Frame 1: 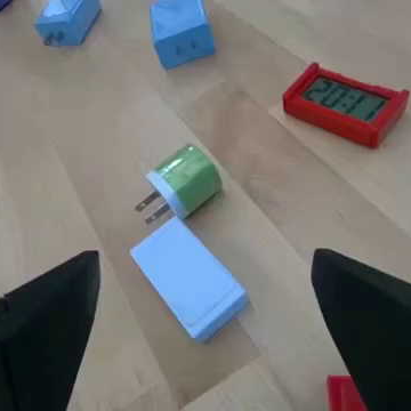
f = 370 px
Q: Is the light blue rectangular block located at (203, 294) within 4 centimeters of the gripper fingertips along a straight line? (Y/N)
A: N
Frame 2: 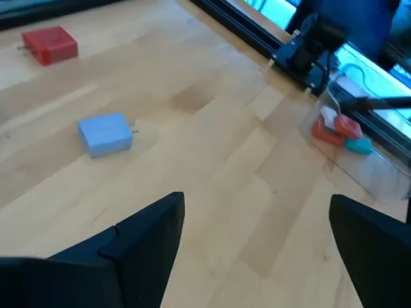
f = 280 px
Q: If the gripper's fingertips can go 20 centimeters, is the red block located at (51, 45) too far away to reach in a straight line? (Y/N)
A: Y
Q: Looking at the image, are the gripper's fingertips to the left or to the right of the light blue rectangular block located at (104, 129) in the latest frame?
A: Right
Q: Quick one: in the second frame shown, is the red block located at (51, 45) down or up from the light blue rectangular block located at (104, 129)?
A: Up
